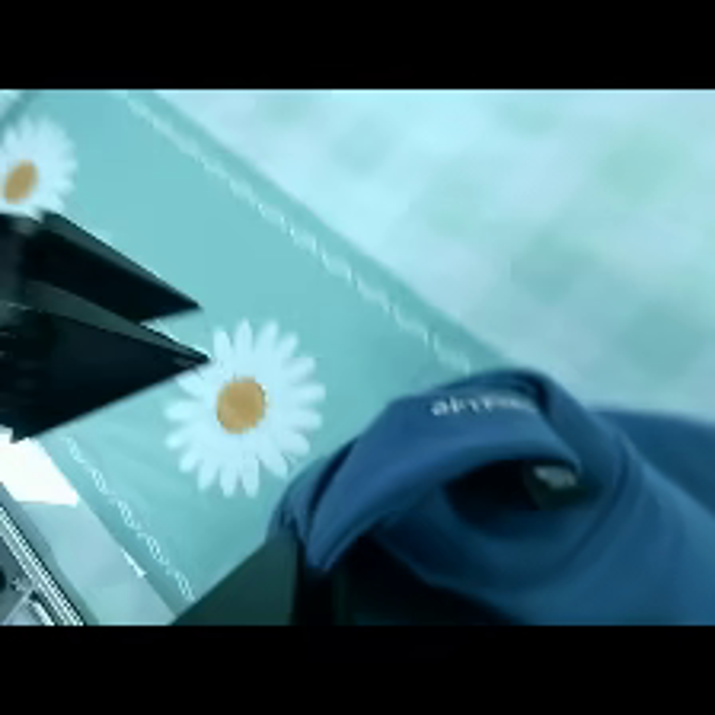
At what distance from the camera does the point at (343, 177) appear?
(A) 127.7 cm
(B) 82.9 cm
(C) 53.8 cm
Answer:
C
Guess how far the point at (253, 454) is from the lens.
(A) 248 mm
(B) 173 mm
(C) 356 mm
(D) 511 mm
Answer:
D
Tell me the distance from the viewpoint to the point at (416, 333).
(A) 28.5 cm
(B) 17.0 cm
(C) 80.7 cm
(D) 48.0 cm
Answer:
D
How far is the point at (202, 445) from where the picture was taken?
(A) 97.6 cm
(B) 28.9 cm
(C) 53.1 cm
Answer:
C
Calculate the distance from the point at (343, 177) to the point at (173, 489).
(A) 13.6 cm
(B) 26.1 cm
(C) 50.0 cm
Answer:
B
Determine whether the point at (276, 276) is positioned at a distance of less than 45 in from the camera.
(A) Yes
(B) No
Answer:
A
